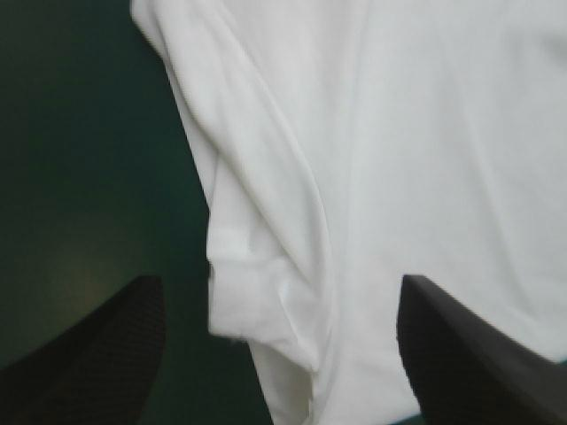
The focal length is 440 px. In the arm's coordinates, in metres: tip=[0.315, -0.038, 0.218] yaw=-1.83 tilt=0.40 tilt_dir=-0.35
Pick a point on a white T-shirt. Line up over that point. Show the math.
White T-shirt: at (376, 141)
Spot straight below the gripper: (274, 253)
Error right in the image ~ 0.061 m
Error up in the image ~ 0.063 m
Image right, in the arm's axes = (cos(yaw), sin(yaw)) = (cos(-1.83), sin(-1.83)) = (-0.256, -0.967)
Image up, in the arm's axes = (-sin(yaw), cos(yaw)) = (0.967, -0.256)
Move = error right * image right + error up * image up = 0.061 * (-0.256, -0.967) + 0.063 * (0.967, -0.256) = (0.045, -0.075) m
New position = tip + move = (0.315, -0.038) + (0.045, -0.075) = (0.360, -0.113) m
Distance to move = sqrt(0.045**2 + (-0.075)**2) = 0.087 m
Lined up before moving (within 0.02 m)? 0.087 >= 0.02, so no
